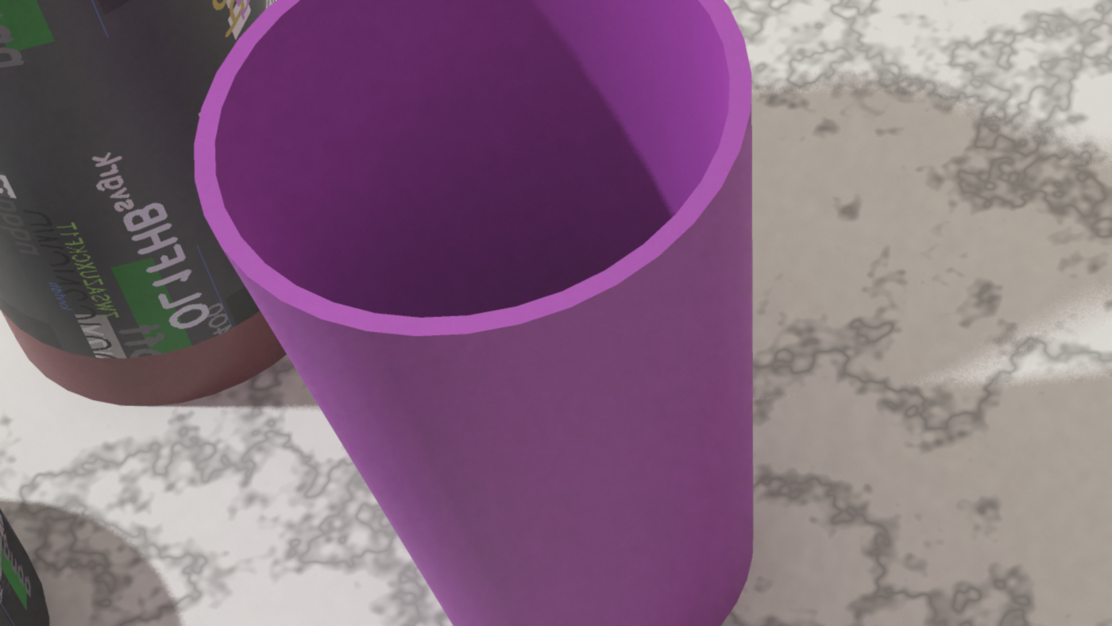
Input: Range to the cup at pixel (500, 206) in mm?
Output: 426
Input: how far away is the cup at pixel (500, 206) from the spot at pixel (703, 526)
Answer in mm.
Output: 62
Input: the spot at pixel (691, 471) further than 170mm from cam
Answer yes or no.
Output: Yes
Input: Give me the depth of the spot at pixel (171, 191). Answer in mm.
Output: 446
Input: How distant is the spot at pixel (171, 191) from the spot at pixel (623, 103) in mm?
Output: 87
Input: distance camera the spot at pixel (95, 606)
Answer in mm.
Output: 461
